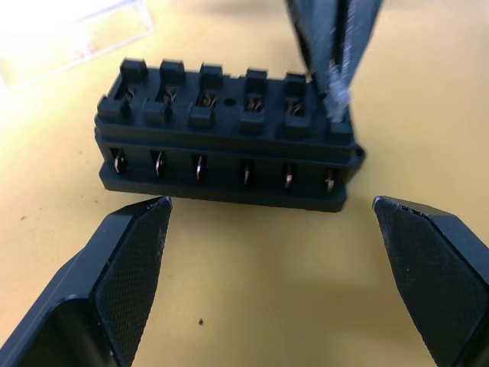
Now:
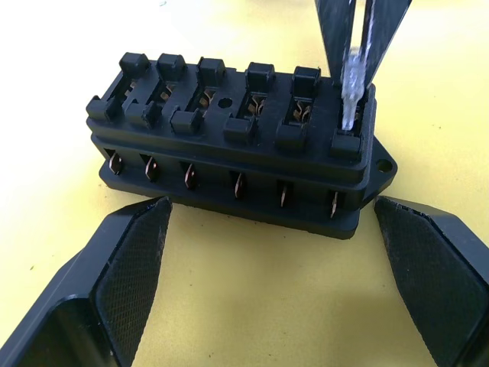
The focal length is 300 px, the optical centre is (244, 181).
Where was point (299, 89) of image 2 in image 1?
moved
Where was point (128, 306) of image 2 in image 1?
on the gripper
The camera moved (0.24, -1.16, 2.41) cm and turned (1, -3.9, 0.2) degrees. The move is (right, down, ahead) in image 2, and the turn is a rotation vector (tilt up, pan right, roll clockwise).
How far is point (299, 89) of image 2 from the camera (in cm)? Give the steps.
In image 1: it moved, so can't triangulate
Depth ≈ 9.3 cm
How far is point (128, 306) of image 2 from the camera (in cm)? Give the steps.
In image 1: it moves with the camera, so can't triangulate
Depth ≈ 6.8 cm
